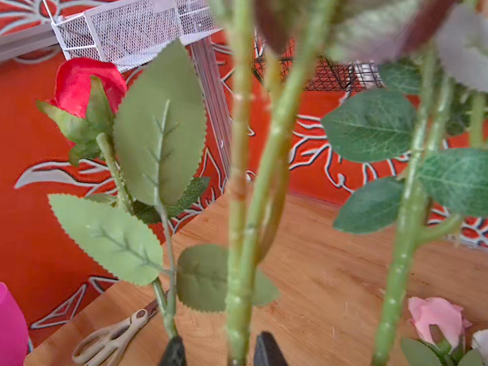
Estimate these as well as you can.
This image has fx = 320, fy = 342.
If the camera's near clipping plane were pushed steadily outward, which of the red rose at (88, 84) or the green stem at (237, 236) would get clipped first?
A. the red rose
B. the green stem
B
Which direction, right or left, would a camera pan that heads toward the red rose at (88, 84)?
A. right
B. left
B
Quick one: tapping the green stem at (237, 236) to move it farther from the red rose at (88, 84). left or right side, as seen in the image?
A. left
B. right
A
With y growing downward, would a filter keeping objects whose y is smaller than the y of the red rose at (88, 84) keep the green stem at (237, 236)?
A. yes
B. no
B
